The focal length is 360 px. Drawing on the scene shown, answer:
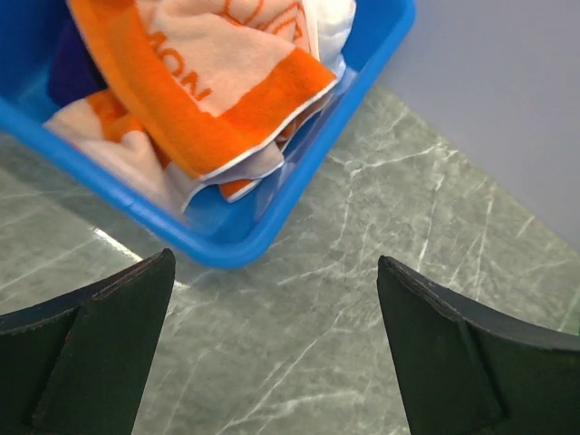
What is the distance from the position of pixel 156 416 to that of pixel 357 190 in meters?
0.342

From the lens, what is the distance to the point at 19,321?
7.7cm

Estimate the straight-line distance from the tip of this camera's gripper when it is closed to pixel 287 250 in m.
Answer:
0.270

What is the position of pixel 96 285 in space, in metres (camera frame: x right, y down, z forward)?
(-0.057, 0.020, 0.105)

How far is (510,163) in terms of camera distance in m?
0.527

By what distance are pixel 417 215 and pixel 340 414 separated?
0.905ft

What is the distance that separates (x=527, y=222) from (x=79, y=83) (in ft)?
2.132

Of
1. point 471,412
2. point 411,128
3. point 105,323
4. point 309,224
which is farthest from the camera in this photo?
point 411,128

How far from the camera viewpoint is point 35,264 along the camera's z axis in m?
0.329

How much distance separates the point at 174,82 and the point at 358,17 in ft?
0.872

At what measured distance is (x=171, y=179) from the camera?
0.347 m

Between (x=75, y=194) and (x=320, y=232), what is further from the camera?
(x=320, y=232)

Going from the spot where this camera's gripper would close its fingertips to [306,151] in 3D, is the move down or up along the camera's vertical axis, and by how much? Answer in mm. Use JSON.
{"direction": "up", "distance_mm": 78}

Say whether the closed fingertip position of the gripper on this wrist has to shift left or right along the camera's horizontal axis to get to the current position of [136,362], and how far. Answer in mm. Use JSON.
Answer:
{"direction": "left", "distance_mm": 43}

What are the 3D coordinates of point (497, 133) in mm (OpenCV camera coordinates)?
(296, -123, 500)

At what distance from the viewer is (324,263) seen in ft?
1.415

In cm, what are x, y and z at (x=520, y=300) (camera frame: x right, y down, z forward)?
(35.1, 12.2, 53.1)

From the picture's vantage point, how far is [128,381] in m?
0.109

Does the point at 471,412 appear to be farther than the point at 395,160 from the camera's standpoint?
No

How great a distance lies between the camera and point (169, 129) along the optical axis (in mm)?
299

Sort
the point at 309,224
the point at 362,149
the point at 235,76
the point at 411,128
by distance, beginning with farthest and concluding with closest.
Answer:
1. the point at 411,128
2. the point at 362,149
3. the point at 309,224
4. the point at 235,76

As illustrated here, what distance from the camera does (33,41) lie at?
33.0 cm

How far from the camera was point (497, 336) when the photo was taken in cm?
6.7

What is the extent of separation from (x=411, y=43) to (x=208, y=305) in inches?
16.26

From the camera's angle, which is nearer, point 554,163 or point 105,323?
point 105,323

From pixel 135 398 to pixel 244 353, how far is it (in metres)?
0.274

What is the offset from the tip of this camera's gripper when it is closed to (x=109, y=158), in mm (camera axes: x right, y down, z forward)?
(-140, -68, 138)
